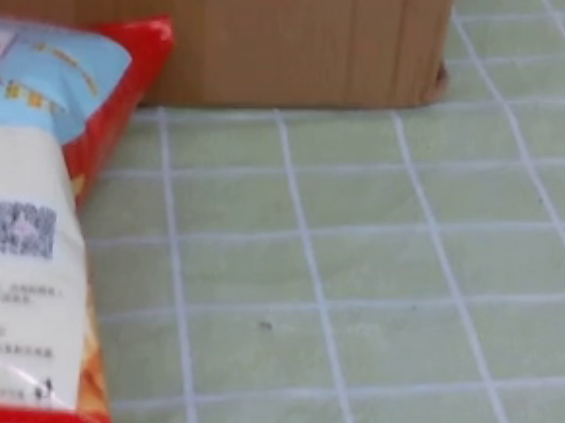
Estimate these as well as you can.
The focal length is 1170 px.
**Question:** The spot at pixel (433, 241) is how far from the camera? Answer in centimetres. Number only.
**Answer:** 43.5

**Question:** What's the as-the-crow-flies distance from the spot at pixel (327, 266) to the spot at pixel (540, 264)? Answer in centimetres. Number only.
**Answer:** 7.8

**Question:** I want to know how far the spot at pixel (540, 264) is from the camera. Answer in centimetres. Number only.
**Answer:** 42.8

